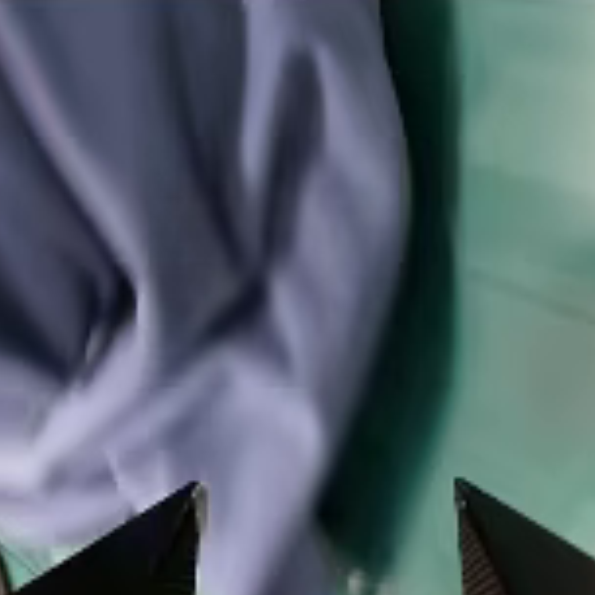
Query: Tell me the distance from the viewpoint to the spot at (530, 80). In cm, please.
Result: Somewhere near 14.6 centimeters.
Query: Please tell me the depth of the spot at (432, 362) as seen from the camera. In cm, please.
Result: Somewhere near 18.3 centimeters.
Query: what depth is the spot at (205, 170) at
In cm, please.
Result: It's roughly 19.9 centimeters from the lens.
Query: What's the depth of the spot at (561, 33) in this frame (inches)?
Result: It's about 5.5 inches away.
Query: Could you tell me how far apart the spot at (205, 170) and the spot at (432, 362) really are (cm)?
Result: Approximately 6.5 centimeters.
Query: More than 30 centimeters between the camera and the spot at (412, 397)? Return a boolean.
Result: false
